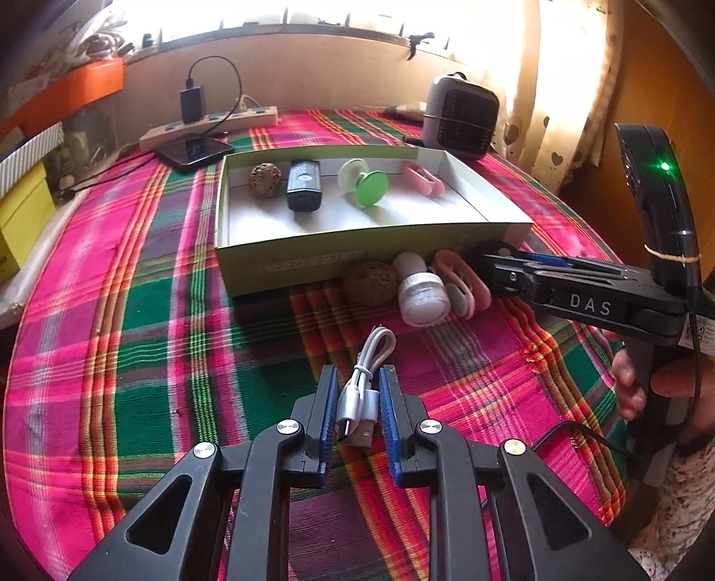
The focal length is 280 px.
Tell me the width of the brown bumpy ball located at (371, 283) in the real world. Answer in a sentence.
Edge to edge, the brown bumpy ball located at (371, 283) spans 29 mm.
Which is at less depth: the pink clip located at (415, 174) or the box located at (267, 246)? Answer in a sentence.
The pink clip located at (415, 174) and the box located at (267, 246) differ in depth, and the closer of them is the box.
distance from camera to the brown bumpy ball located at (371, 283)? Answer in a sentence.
The distance between the lens and the brown bumpy ball located at (371, 283) is 144 mm.
